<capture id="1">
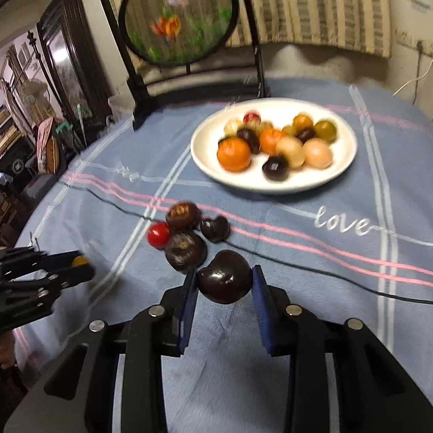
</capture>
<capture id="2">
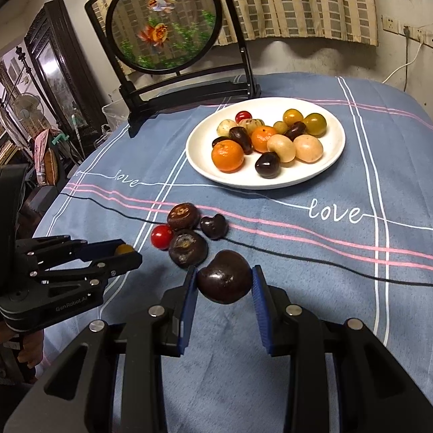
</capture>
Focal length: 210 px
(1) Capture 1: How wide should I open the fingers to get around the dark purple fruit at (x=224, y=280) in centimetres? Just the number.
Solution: 3.1
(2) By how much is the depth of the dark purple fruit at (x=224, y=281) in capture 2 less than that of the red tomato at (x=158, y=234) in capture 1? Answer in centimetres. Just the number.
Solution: 12.1
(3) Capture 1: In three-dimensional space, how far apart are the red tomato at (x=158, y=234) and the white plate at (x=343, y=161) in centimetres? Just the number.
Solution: 25.1
